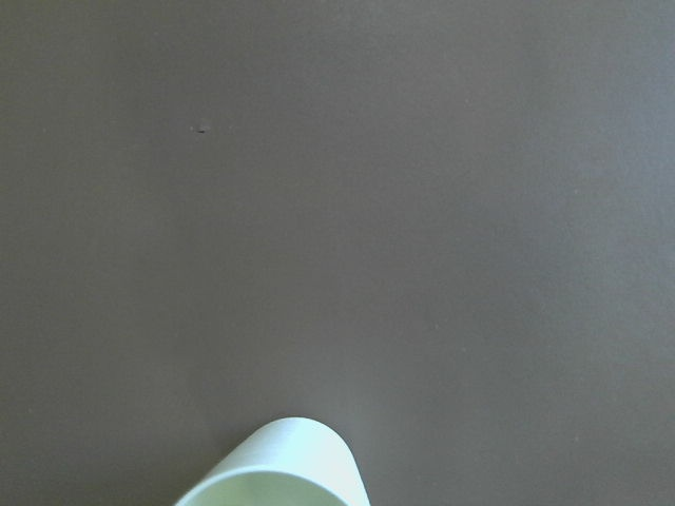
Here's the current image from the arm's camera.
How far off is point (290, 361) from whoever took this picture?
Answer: Maybe 9 inches.
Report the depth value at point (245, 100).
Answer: 9 inches.
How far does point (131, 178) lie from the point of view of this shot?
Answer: It's about 9 inches away.
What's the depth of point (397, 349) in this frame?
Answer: Approximately 9 inches.
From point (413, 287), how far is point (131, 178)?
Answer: Looks like 6 inches.
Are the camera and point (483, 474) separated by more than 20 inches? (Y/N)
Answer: N
